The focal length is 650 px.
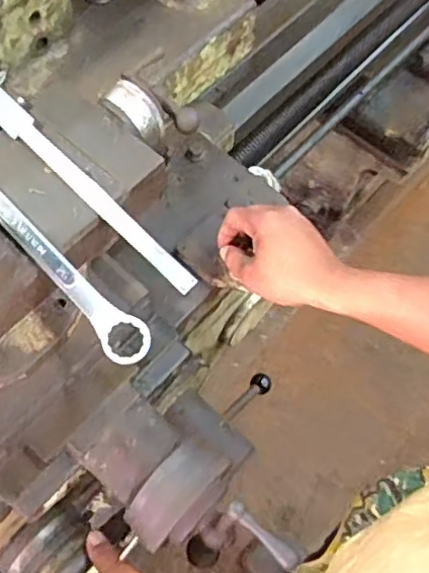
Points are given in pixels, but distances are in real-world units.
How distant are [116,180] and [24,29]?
0.236m

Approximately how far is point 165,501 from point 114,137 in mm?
328

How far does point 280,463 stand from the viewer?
1.494 m

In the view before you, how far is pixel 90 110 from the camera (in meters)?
0.610

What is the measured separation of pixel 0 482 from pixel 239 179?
0.399m

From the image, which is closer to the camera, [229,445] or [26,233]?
[26,233]

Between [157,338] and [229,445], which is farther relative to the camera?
[229,445]

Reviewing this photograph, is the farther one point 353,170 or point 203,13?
point 353,170

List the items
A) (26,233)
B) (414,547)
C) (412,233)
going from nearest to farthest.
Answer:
(414,547)
(26,233)
(412,233)

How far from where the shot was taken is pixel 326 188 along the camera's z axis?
162.3 centimetres

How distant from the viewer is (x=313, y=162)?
1602 mm

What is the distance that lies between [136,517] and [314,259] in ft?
0.893

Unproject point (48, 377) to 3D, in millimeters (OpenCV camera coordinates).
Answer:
(-149, 81, 580)

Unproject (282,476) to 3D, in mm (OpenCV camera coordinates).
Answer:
(154, 430, 1487)

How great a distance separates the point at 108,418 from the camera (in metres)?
0.592

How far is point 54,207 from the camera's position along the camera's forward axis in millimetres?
570

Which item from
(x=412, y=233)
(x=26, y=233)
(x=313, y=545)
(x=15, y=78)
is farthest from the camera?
(x=412, y=233)

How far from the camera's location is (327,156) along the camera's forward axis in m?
1.584

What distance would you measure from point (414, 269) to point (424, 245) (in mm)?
72

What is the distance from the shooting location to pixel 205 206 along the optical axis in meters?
0.703

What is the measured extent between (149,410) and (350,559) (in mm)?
219

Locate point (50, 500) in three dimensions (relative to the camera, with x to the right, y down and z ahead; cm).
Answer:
(-15.0, 19.4, 58.9)

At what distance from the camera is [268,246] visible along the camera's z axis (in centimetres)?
58.6
